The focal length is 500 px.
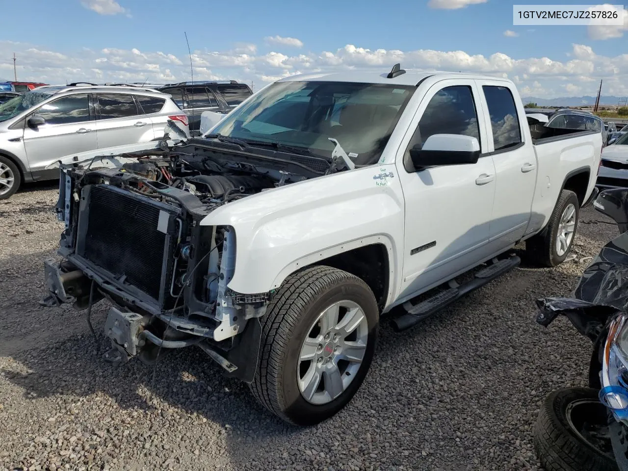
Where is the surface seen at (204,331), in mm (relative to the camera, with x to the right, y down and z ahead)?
(-541, 478, 2484)

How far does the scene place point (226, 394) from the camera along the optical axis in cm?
323

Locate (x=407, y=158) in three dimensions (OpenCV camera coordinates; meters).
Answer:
(0.61, -0.50, 3.25)

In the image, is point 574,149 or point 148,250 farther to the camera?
point 574,149

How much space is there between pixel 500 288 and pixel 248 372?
3328 mm

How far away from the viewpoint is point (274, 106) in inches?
162

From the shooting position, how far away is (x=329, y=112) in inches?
147

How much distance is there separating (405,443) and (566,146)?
363cm

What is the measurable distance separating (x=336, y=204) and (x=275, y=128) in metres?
1.32

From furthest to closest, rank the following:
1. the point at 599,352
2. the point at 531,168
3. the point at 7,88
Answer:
the point at 7,88
the point at 531,168
the point at 599,352

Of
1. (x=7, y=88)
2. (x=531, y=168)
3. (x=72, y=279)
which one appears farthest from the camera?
(x=7, y=88)

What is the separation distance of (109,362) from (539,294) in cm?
390

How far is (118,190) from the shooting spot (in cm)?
312

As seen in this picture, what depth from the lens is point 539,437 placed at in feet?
8.34

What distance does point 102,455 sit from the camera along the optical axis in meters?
2.65

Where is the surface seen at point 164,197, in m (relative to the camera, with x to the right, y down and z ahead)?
(-0.88, -0.22, 2.96)

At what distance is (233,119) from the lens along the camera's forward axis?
425cm

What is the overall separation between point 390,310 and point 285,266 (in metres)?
1.44

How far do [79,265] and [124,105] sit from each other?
6837 millimetres

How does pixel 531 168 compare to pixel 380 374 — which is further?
pixel 531 168

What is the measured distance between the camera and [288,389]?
268 cm

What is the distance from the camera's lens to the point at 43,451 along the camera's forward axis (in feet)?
8.72

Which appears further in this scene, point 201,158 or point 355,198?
point 201,158
